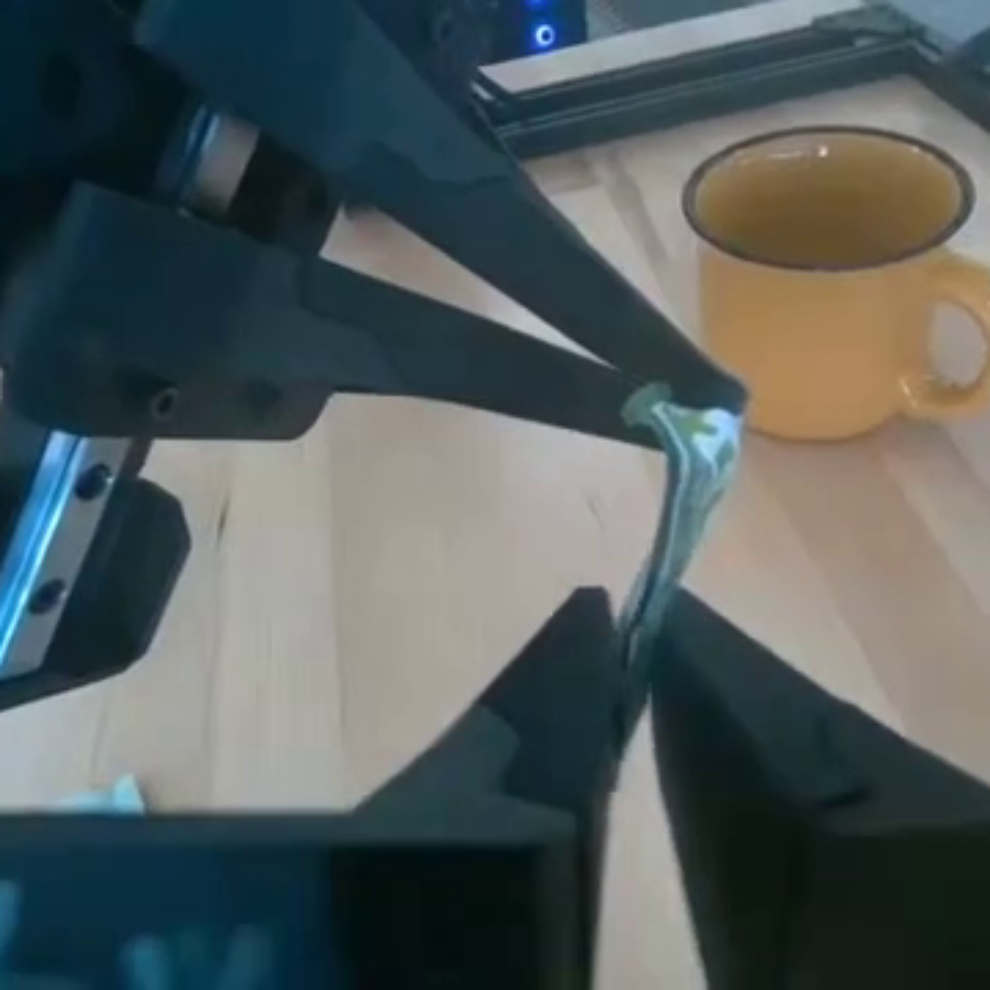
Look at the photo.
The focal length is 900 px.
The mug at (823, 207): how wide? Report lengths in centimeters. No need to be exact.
Probably around 10 centimeters.
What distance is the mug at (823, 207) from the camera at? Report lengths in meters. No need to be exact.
About 0.39 meters from the camera.
